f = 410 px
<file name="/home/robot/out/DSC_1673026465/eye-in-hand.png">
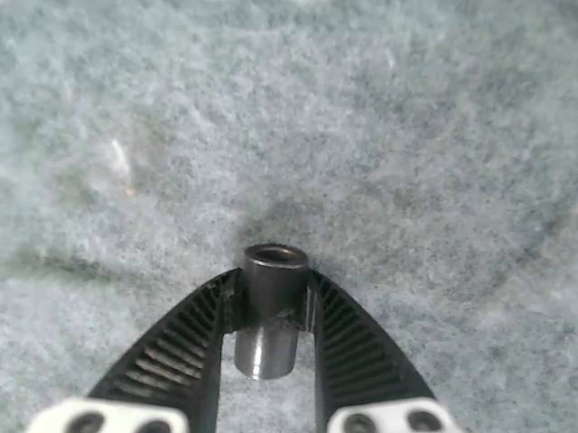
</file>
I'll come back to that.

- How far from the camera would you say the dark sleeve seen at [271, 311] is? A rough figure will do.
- About 11 centimeters.
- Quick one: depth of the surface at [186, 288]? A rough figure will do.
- About 12 centimeters.
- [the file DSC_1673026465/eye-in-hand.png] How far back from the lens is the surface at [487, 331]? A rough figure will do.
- About 12 centimeters.
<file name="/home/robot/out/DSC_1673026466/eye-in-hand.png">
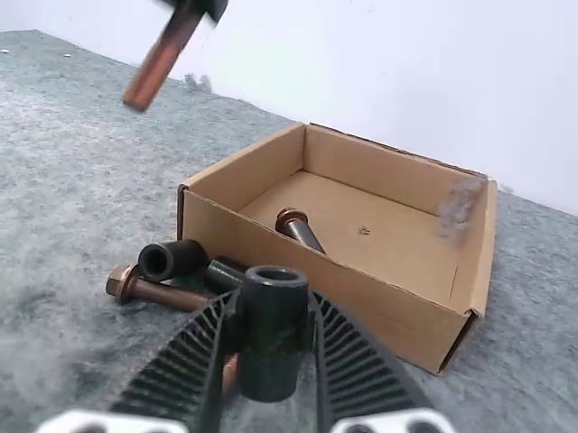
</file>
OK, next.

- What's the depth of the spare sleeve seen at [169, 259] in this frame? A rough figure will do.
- About 19 centimeters.
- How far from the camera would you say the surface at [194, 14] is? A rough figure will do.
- About 13 centimeters.
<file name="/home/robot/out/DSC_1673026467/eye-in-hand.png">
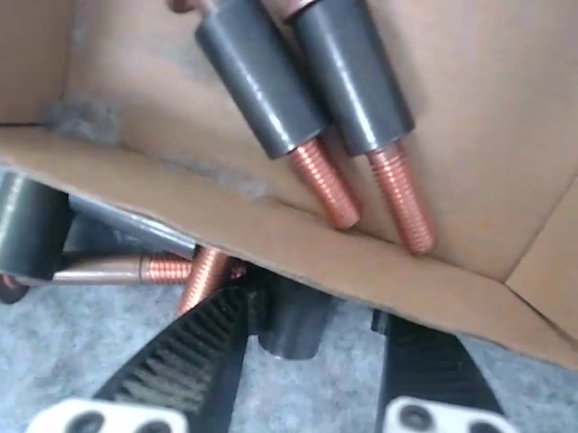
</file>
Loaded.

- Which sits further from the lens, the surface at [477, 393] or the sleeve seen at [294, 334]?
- The sleeve seen at [294, 334].
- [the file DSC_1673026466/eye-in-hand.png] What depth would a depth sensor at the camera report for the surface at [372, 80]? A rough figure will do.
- About 41 centimeters.
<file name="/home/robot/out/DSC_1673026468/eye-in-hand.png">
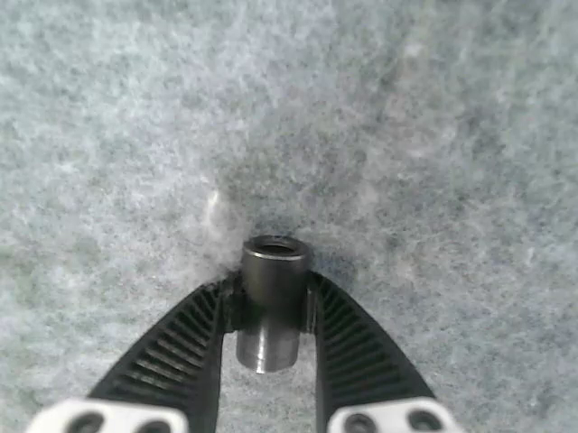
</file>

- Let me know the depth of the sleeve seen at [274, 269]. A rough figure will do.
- About 10 centimeters.
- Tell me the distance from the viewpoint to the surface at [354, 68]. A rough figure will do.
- About 10 centimeters.
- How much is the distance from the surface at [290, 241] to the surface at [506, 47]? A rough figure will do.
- About 7 centimeters.
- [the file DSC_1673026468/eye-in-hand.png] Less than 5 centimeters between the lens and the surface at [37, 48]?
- No.
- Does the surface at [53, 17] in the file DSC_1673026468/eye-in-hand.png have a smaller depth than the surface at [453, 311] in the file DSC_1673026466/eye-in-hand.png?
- Yes.
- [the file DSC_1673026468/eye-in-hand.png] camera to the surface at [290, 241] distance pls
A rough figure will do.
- About 11 centimeters.
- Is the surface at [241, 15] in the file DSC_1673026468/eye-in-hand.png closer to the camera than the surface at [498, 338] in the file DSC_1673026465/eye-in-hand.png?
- Yes.
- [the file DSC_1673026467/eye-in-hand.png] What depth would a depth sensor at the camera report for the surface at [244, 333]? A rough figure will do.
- About 11 centimeters.
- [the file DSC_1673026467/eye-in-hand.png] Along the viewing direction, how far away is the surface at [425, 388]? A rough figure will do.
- About 8 centimeters.
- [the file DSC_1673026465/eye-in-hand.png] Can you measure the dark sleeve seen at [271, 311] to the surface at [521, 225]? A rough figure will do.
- About 7 centimeters.
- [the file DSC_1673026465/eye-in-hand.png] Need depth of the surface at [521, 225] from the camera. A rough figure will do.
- About 11 centimeters.
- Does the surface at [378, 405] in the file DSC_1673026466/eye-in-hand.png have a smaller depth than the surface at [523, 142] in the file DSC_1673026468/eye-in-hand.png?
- Yes.
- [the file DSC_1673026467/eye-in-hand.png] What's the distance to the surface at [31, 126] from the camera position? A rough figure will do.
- About 11 centimeters.
